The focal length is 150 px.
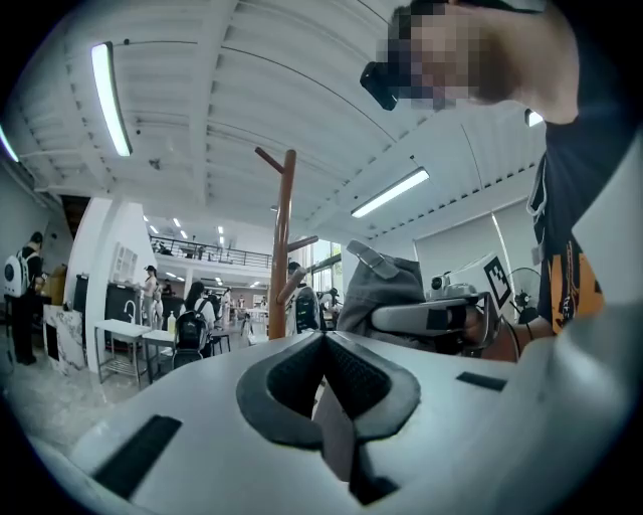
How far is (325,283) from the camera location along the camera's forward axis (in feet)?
16.93

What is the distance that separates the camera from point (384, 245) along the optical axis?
12.595 ft

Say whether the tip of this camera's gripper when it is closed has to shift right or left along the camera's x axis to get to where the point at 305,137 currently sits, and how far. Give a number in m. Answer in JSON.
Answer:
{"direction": "left", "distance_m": 0.195}

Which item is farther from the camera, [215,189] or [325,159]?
[215,189]

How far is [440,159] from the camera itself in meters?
1.60

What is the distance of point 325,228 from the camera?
350.3cm

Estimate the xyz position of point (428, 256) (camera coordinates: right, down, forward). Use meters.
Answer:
(2.378, 0.009, 3.023)

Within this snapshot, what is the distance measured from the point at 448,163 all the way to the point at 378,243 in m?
2.58

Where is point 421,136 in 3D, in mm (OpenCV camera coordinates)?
(1148, -1398, 1309)

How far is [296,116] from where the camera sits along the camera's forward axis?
1203mm

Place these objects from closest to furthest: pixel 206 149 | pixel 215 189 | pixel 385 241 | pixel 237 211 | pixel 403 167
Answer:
1. pixel 206 149
2. pixel 403 167
3. pixel 215 189
4. pixel 237 211
5. pixel 385 241

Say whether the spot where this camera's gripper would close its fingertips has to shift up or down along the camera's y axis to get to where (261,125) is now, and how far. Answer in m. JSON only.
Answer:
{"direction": "up", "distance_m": 1.444}

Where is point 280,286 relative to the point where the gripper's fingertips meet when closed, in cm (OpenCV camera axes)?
(-8.8, 0.4, 17.5)

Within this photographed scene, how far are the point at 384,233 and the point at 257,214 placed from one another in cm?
311.5

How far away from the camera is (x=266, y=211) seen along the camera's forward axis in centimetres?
286.5

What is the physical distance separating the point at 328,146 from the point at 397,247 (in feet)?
9.41

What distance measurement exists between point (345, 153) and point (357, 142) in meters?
0.21

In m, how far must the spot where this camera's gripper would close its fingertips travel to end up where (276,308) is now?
0.19

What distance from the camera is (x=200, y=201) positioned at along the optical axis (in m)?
2.05

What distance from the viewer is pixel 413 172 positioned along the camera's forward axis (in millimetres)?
1520

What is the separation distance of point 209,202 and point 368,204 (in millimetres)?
2693

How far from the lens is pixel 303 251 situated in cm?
552.3

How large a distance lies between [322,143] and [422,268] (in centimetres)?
319.8

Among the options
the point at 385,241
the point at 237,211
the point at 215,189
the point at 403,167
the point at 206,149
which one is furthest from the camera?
the point at 385,241

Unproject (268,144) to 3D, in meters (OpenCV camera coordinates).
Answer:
(-0.630, -1.320, 1.500)

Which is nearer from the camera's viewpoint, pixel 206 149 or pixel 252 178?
pixel 206 149

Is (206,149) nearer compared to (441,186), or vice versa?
(206,149)
